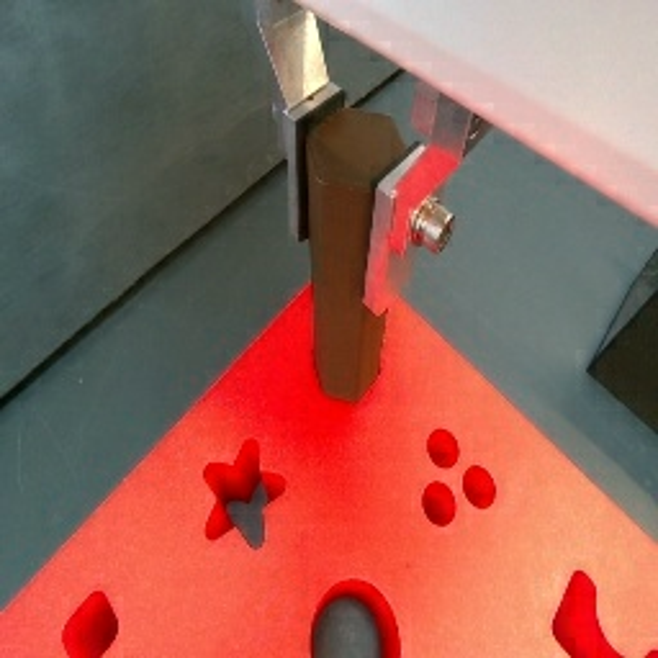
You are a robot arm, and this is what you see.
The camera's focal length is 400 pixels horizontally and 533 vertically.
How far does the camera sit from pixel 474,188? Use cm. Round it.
approx. 33 cm
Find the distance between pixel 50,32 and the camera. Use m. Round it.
approx. 0.24 m
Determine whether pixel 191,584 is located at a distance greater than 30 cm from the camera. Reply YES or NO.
NO
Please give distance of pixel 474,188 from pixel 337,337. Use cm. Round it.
approx. 23 cm
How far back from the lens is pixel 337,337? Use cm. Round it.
approx. 17 cm
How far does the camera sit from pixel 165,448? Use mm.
approx. 189 mm
